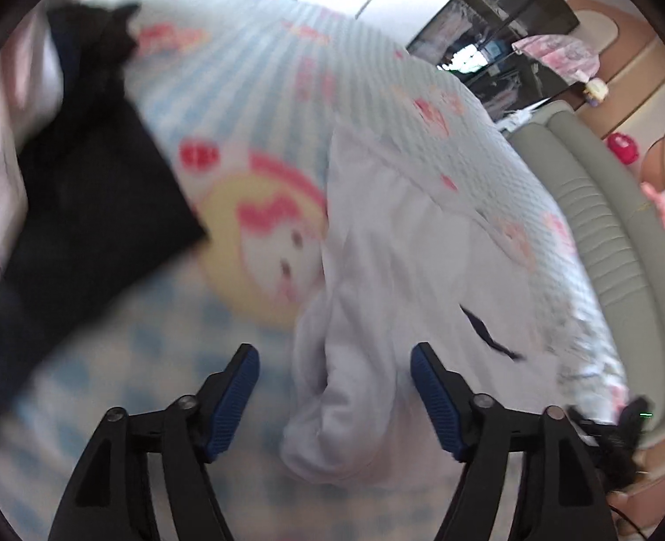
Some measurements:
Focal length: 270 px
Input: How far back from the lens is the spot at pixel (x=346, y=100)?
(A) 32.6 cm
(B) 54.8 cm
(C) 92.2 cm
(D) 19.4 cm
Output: A
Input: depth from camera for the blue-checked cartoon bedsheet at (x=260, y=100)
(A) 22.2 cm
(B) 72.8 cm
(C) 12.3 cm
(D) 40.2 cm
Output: A
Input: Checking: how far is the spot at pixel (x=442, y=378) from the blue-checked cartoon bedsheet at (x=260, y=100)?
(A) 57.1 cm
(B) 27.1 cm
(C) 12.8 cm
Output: B
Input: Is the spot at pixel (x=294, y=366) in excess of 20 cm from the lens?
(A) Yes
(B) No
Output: B
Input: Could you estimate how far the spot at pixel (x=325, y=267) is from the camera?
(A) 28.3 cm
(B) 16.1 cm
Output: B
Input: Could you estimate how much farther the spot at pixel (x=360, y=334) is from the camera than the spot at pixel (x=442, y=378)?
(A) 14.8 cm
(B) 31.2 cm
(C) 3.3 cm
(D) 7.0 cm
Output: C
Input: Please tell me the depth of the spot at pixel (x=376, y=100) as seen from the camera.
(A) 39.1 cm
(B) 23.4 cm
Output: A
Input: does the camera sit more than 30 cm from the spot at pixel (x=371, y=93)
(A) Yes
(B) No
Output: A
